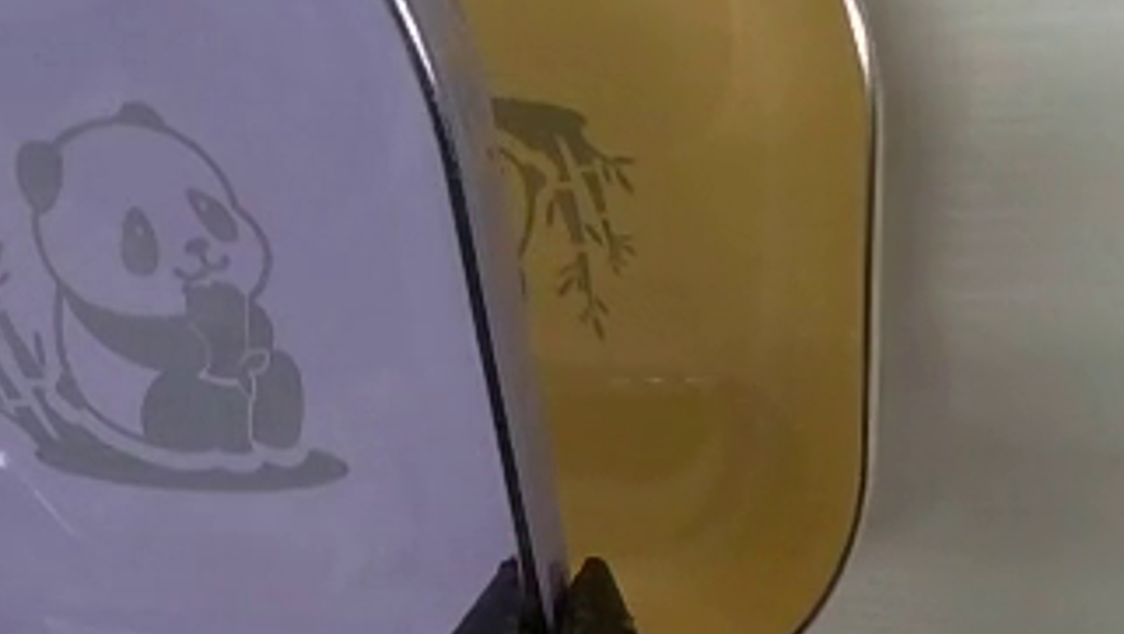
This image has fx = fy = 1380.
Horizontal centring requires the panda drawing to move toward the right.
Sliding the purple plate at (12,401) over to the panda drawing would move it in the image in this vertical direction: up.
